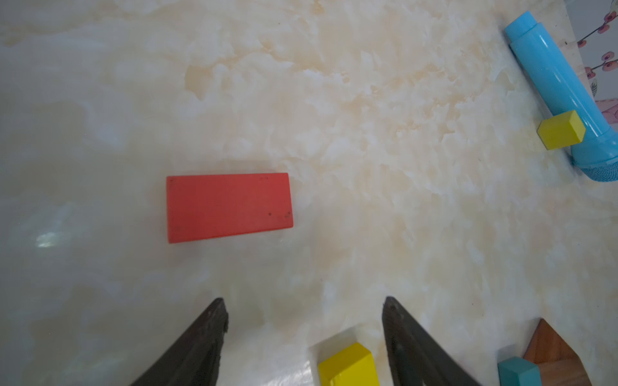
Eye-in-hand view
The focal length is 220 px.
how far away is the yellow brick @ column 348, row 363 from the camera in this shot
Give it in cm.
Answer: roughly 12.2 centimetres
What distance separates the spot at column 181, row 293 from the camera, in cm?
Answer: roughly 10.6 centimetres
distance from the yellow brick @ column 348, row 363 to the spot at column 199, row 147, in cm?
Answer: roughly 14.1 centimetres
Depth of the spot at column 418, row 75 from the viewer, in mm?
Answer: roughly 206 millimetres
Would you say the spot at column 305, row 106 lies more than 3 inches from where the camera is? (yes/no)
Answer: yes
